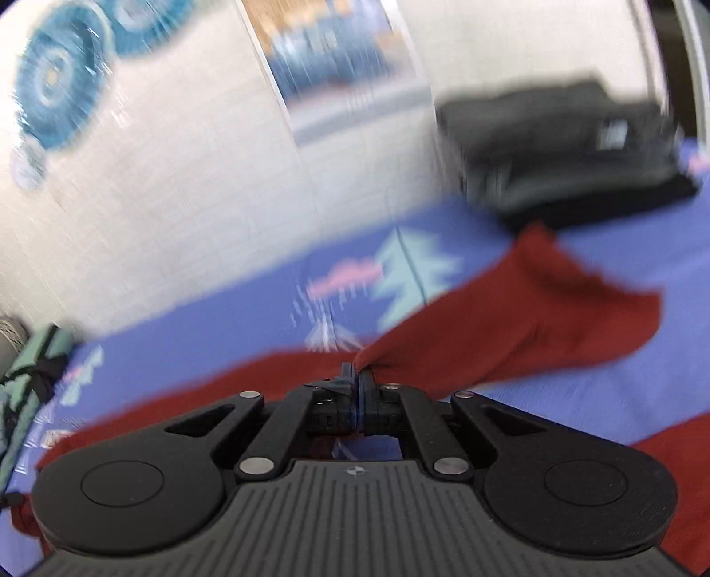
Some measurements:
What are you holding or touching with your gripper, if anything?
The tips of my gripper are at a fold of the red cloth and seem to be pinching it.
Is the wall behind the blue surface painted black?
No, the wall is white.
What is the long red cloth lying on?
It is lying on a blue surface printed with pale trees and pink shapes.
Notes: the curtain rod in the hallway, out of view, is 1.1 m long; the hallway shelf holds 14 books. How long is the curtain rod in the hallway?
1.1 m
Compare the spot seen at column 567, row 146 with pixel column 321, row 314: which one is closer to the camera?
The spot seen at column 567, row 146
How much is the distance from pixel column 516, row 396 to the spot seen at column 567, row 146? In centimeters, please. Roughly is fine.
22 cm
